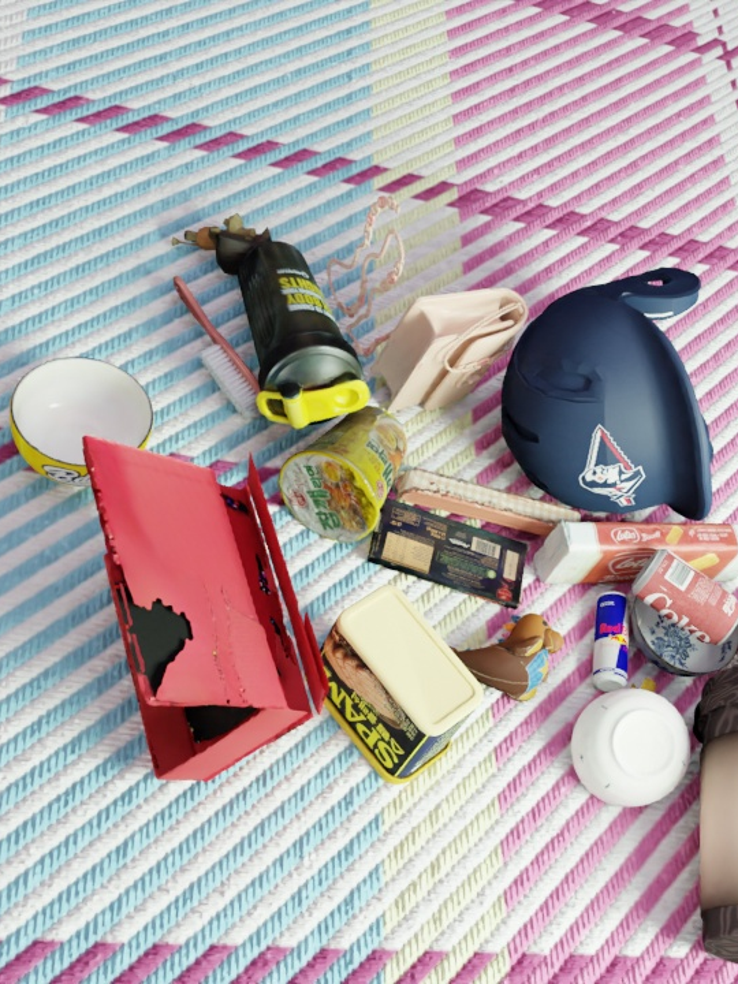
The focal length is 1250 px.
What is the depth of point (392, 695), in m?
1.006
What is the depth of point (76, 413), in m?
1.057
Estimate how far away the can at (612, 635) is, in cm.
119.0
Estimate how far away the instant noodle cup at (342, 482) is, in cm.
116.4
